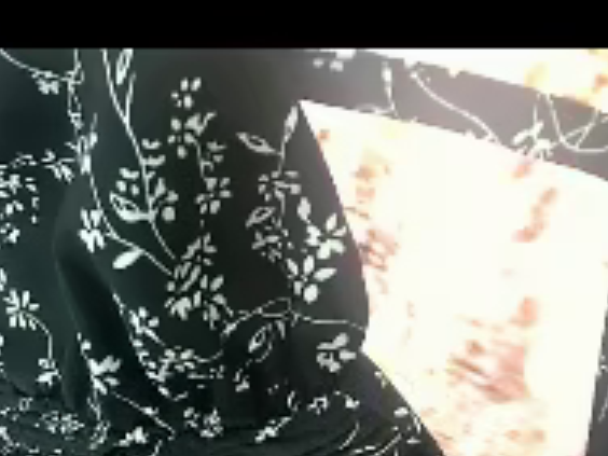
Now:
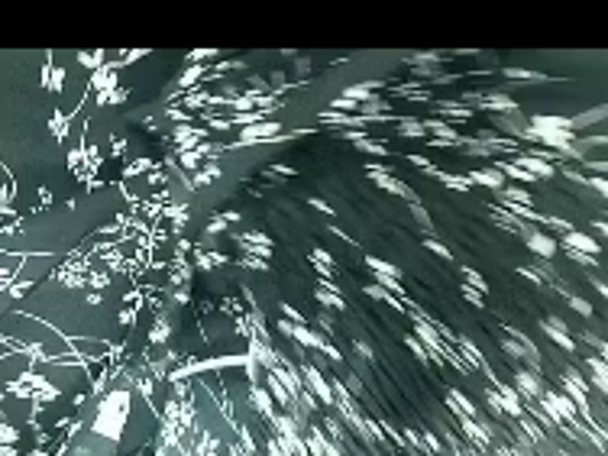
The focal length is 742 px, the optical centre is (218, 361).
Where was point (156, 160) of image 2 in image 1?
moved
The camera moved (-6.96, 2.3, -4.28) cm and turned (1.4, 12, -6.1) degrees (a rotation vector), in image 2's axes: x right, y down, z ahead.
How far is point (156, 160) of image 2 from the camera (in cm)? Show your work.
Same point in image 1: it moved, so can't triangulate
Estimated depth ~ 19.1 cm
